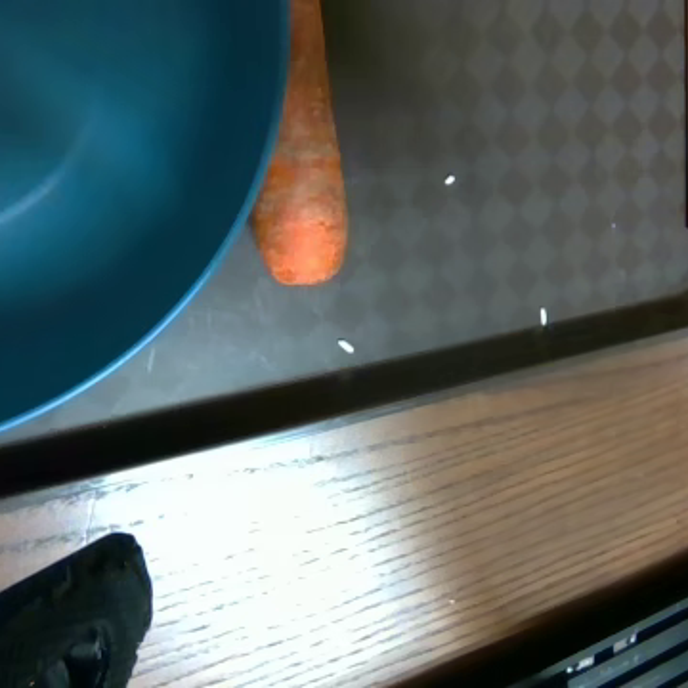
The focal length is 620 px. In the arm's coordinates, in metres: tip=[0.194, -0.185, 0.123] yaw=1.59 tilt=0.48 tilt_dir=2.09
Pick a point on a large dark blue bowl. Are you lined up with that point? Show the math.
Large dark blue bowl: pixel (46, 127)
Going straight down, the gripper lands at: (272, 363)
Offset right in the picture ≈ -0.059 m
Offset up in the picture ≈ 0.073 m
Picture right, in the arm's axes = (cos(yaw), sin(yaw)) = (cos(1.59), sin(1.59)) = (-0.019, 1.000)
Picture up, in the arm's axes = (-sin(yaw), cos(yaw)) = (-1.000, -0.019)
Move = offset right * picture right + offset up * picture up = -0.059 * (-0.019, 1.000) + 0.073 * (-1.000, -0.019) = (-0.072, -0.060) m
New position = tip + move = (0.194, -0.185) + (-0.072, -0.060) = (0.122, -0.245) m
Length of the move = sqrt((-0.072)^2 + (-0.060)^2) = 0.094 m
Lined up (within 0.02 m)? 0.094 >= 0.02, so no
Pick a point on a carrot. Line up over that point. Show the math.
Carrot: pixel (302, 201)
Going straight down, the gripper lands at: (272, 363)
Offset right in the picture ≈ 0.005 m
Offset up in the picture ≈ 0.054 m
Picture right, in the arm's axes = (cos(yaw), sin(yaw)) = (cos(1.59), sin(1.59)) = (-0.019, 1.000)
Picture up, in the arm's axes = (-sin(yaw), cos(yaw)) = (-1.000, -0.019)
Move = offset right * picture right + offset up * picture up = 0.005 * (-0.019, 1.000) + 0.054 * (-1.000, -0.019) = (-0.054, 0.004) m
New position = tip + move = (0.194, -0.185) + (-0.054, 0.004) = (0.140, -0.181) m
Length of the move = sqrt((-0.054)^2 + 0.004^2) = 0.054 m
Lined up to begin with (within 0.02 m)? 0.054 >= 0.02, so no
